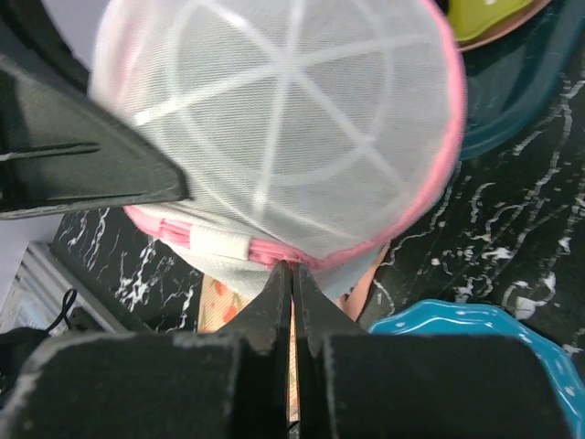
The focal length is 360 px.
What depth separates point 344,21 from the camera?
0.14m

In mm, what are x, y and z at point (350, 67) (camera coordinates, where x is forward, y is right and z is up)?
(140, 21, 61)

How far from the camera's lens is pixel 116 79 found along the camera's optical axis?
0.446 ft

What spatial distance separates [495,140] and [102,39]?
0.813ft

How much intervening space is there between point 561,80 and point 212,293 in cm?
40.7

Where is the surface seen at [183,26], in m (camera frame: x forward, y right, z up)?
(0.135, -0.043, 0.075)

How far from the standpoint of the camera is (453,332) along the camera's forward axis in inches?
12.26

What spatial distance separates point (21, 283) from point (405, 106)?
79.4cm

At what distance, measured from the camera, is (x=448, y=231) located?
1.106 feet

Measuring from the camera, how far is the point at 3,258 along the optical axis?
66.3cm

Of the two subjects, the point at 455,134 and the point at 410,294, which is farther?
the point at 410,294

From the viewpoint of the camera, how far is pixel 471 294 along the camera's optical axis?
1.051 feet

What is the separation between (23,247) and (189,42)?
74.0 centimetres

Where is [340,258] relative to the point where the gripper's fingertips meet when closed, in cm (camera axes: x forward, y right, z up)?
(0.9, 2.1, 0.4)

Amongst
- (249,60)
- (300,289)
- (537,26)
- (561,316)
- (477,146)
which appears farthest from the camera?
(537,26)

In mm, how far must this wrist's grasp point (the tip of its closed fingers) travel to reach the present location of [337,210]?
31

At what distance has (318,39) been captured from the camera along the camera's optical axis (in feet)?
0.45

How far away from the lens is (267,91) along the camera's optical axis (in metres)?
0.13

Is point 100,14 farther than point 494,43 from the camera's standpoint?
Yes

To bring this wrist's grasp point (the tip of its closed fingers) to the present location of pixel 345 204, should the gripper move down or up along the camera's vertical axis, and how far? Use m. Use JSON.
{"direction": "up", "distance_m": 0.027}

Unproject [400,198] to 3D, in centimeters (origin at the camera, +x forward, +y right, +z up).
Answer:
(15.8, 4.6, 1.1)

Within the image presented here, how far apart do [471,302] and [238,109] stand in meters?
0.28

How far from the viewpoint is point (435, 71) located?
0.15m

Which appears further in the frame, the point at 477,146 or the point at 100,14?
the point at 100,14

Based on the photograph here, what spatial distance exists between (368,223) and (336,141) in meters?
0.04

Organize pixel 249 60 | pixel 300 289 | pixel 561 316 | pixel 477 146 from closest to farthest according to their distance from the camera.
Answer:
1. pixel 300 289
2. pixel 249 60
3. pixel 477 146
4. pixel 561 316

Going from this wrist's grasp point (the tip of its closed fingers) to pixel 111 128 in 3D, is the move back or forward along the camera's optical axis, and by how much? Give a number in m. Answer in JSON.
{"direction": "back", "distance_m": 0.020}
